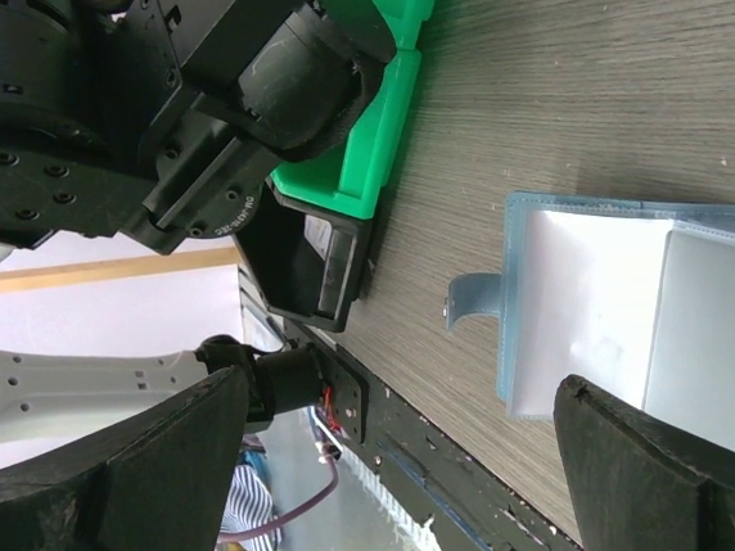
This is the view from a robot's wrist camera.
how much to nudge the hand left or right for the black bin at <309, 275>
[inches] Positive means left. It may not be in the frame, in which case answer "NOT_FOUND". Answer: 3.5
